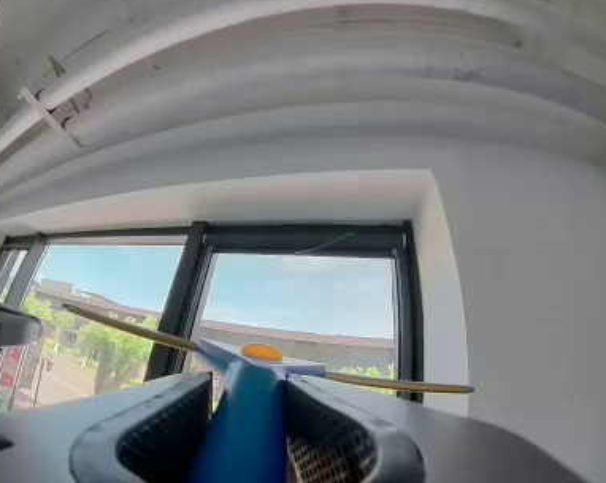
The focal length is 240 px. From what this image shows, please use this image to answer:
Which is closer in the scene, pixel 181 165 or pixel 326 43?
pixel 326 43

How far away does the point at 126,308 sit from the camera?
0.95m

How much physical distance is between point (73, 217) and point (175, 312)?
3.311ft

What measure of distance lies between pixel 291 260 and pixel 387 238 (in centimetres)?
40.2

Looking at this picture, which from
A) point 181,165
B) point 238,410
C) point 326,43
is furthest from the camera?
point 181,165

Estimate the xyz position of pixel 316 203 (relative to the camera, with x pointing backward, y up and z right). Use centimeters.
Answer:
(-89.7, 14.1, 5.2)

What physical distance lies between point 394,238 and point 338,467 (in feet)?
2.98

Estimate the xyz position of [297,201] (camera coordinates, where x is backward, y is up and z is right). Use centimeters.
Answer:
(-89.5, 14.8, -1.9)

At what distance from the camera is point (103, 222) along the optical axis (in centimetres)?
107.3

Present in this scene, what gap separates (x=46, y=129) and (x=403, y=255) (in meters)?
1.79

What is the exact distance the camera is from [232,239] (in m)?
0.98

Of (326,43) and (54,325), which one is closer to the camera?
(326,43)

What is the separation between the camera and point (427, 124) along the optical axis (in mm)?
793

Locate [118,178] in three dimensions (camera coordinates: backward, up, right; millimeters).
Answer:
(-894, 318, -848)

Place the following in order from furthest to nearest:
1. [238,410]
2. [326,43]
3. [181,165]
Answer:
[181,165] > [326,43] > [238,410]

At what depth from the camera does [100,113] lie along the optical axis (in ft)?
2.36

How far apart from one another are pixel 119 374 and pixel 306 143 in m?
1.26

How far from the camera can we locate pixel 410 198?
2.748 ft

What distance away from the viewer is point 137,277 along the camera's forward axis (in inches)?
40.64

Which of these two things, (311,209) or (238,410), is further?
(311,209)

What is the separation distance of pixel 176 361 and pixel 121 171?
91.2cm

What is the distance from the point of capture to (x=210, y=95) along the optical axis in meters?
0.73

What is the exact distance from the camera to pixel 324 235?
37.10 inches
